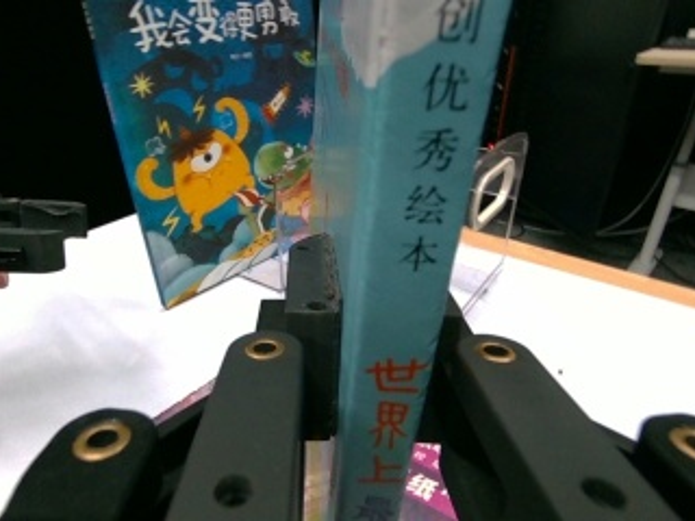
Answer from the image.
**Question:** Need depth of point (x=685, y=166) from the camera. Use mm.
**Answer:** 1580 mm

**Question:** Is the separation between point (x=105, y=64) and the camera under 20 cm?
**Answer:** no

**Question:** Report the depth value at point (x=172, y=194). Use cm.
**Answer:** 39.9 cm

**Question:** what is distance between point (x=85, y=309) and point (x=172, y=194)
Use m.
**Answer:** 0.144 m

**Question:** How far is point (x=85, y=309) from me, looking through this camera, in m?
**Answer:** 0.428 m

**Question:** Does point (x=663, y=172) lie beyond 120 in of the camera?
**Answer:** no

